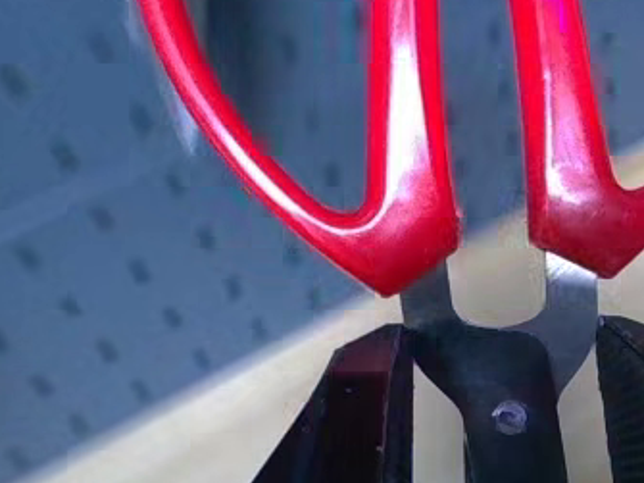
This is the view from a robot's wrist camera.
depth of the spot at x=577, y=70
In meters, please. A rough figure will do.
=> It's about 0.08 meters away.
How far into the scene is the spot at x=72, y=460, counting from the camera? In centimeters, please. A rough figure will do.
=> Roughly 30 centimeters.
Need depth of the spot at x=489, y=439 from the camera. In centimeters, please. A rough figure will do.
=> Roughly 10 centimeters.
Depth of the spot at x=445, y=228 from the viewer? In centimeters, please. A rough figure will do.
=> 9 centimeters.
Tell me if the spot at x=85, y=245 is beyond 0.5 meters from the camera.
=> no
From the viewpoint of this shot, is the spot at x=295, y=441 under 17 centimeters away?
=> yes
